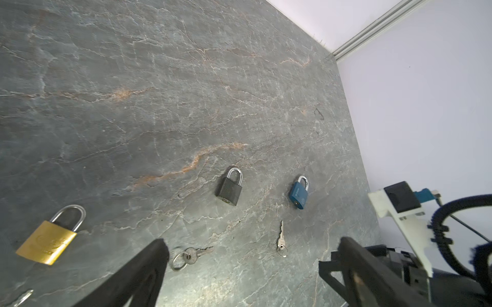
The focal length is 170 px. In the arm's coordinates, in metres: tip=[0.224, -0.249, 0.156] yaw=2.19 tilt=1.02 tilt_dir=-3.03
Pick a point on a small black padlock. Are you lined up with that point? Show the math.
Small black padlock: at (229, 192)
Spot straight below the gripper: (170, 237)
Error right in the image ≈ 0.067 m
Error up in the image ≈ 0.051 m
Image right, in the arm's axes = (cos(yaw), sin(yaw)) = (cos(2.19), sin(2.19)) = (-0.580, 0.814)
Image up, in the arm's axes = (-sin(yaw), cos(yaw)) = (-0.814, -0.580)
Move = error right * image right + error up * image up = 0.067 * (-0.580, 0.814) + 0.051 * (-0.814, -0.580) = (-0.080, 0.025) m
New position = tip + move = (0.224, -0.249) + (-0.080, 0.025) = (0.144, -0.224) m
Distance to move = sqrt((-0.080)^2 + 0.025^2) = 0.084 m
Lined up (within 0.02 m)? 0.084 >= 0.02, so no
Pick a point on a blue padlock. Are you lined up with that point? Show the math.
Blue padlock: at (298, 195)
Spot straight below the gripper: (170, 237)
Error right in the image ≈ 0.217 m
Error up in the image ≈ 0.059 m
Image right, in the arm's axes = (cos(yaw), sin(yaw)) = (cos(2.19), sin(2.19)) = (-0.580, 0.814)
Image up, in the arm's axes = (-sin(yaw), cos(yaw)) = (-0.814, -0.580)
Move = error right * image right + error up * image up = 0.217 * (-0.580, 0.814) + 0.059 * (-0.814, -0.580) = (-0.174, 0.142) m
New position = tip + move = (0.224, -0.249) + (-0.174, 0.142) = (0.050, -0.107) m
Distance to move = sqrt((-0.174)^2 + 0.142^2) = 0.225 m
Lined up (within 0.02 m)? 0.225 >= 0.02, so no
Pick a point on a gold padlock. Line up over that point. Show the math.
Gold padlock: at (50, 239)
Spot straight below the gripper: (170, 237)
Error right in the image ≈ -0.096 m
Error up in the image ≈ 0.003 m
Image right, in the arm's axes = (cos(yaw), sin(yaw)) = (cos(2.19), sin(2.19)) = (-0.580, 0.814)
Image up, in the arm's axes = (-sin(yaw), cos(yaw)) = (-0.814, -0.580)
Move = error right * image right + error up * image up = -0.096 * (-0.580, 0.814) + 0.003 * (-0.814, -0.580) = (0.053, -0.080) m
New position = tip + move = (0.224, -0.249) + (0.053, -0.080) = (0.277, -0.329) m
Distance to move = sqrt(0.053^2 + (-0.080)^2) = 0.096 m
Lined up before the move (within 0.02 m)? 0.096 >= 0.02, so no
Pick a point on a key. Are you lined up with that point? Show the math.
Key: at (192, 254)
Spot straight below the gripper: (170, 237)
Error right in the image ≈ 0.027 m
Error up in the image ≈ -0.018 m
Image right, in the arm's axes = (cos(yaw), sin(yaw)) = (cos(2.19), sin(2.19)) = (-0.580, 0.814)
Image up, in the arm's axes = (-sin(yaw), cos(yaw)) = (-0.814, -0.580)
Move = error right * image right + error up * image up = 0.027 * (-0.580, 0.814) + (-0.018) * (-0.814, -0.580) = (-0.001, 0.032) m
New position = tip + move = (0.224, -0.249) + (-0.001, 0.032) = (0.223, -0.217) m
Distance to move = sqrt((-0.001)^2 + 0.032^2) = 0.032 m
Lined up (within 0.02 m)? 0.032 >= 0.02, so no
